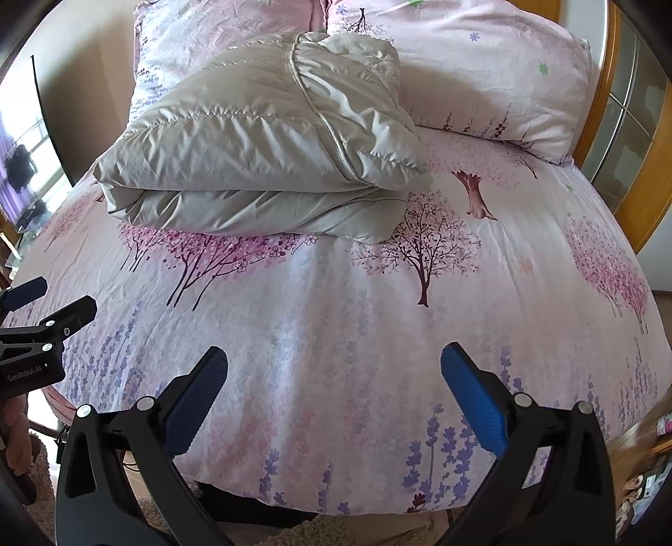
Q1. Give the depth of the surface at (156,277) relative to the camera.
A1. 0.200 metres.

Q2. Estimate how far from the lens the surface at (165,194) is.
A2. 0.170 metres.

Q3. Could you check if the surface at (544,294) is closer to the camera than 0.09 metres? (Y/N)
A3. N.

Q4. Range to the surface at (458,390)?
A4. 0.089 metres.

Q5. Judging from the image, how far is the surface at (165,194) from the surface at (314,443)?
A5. 0.211 metres.

